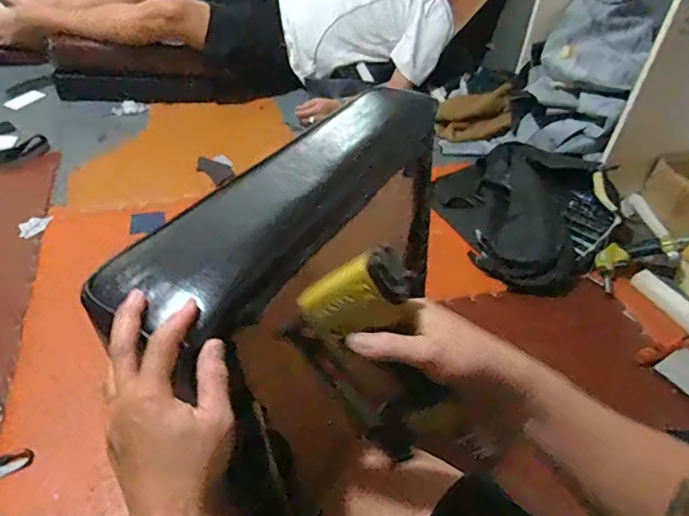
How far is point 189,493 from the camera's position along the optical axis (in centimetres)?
36.2

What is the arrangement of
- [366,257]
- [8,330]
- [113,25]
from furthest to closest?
[113,25] > [8,330] > [366,257]

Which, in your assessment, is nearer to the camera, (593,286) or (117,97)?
(593,286)

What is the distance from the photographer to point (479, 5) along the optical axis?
1.890m

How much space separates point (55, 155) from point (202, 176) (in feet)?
1.334

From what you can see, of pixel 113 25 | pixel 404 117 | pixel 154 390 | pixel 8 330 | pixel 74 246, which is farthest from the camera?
pixel 113 25

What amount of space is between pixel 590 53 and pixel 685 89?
10.73 inches

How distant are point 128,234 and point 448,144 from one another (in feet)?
3.157

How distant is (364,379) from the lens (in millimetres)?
493

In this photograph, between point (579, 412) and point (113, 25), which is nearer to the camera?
point (579, 412)

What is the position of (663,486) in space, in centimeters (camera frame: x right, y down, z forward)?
(25.5, 18.3, 42.0)

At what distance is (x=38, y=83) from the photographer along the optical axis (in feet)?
5.431

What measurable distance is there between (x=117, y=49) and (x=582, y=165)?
139.4 cm

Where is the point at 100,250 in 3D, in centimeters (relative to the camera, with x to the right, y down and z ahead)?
(-53.3, -1.6, 115.4)

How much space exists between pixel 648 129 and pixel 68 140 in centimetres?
160.5

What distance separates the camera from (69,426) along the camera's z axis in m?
0.896

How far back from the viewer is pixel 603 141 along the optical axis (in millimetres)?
1419

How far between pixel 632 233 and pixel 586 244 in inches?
8.68

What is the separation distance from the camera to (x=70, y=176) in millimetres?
1404

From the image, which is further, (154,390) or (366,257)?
(366,257)

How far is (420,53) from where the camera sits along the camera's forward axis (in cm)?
171.8

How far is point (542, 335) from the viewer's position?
46.54 inches

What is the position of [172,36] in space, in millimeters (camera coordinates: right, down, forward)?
(-502, -646, 1541)
